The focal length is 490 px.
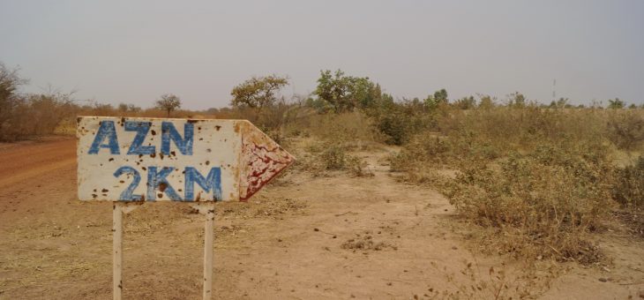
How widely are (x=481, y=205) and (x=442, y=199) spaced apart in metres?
1.58

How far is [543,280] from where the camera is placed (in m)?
4.03

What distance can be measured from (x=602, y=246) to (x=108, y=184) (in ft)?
14.9

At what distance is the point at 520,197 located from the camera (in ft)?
17.0

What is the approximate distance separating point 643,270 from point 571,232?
72 cm

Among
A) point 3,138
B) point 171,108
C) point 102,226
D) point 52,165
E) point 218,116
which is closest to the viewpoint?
point 102,226

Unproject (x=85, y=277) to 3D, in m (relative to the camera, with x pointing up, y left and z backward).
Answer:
(-1.06, 1.98, -4.07)

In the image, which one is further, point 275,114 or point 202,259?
point 275,114

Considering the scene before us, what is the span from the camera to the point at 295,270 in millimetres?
4355

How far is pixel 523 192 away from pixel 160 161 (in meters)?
3.85

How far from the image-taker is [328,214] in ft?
20.9

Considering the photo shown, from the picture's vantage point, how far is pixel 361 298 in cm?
374

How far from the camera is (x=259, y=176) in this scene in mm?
2988

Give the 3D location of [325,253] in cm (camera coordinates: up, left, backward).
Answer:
(-102, -3, -480)

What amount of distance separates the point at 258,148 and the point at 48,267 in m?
2.63

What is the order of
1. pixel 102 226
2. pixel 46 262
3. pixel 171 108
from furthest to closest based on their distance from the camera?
pixel 171 108
pixel 102 226
pixel 46 262

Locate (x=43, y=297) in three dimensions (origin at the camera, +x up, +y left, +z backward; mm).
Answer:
(-1103, 2078, -3637)

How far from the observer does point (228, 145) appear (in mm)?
2924

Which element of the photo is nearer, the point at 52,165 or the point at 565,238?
the point at 565,238

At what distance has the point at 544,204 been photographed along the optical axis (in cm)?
505

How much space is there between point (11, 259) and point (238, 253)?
6.73 feet

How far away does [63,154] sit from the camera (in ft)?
38.5

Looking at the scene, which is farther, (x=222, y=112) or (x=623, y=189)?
(x=222, y=112)
